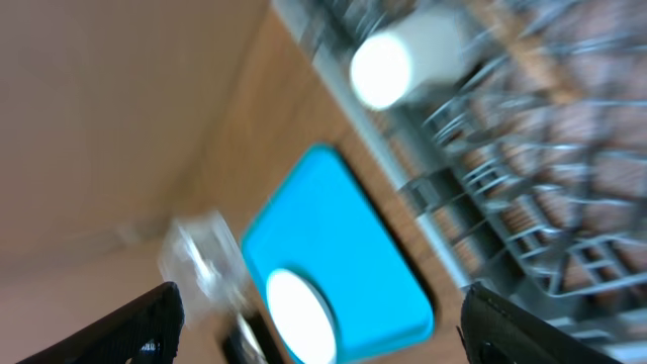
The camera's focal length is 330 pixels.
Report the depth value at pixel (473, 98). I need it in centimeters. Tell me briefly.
The estimated depth of pixel (473, 98) from the camera is 31.5cm.

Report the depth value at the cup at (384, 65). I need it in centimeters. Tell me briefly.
The estimated depth of the cup at (384, 65) from the camera is 26.9cm.

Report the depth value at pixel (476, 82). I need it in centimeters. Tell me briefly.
The estimated depth of pixel (476, 82) from the camera is 30.8cm.

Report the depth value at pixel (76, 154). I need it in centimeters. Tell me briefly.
The estimated depth of pixel (76, 154) from the camera is 59.8cm.

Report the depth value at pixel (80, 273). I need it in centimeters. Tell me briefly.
The estimated depth of pixel (80, 273) from the camera is 105.4cm.

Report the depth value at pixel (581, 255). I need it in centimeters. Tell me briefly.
The estimated depth of pixel (581, 255) from the camera is 27.8cm.

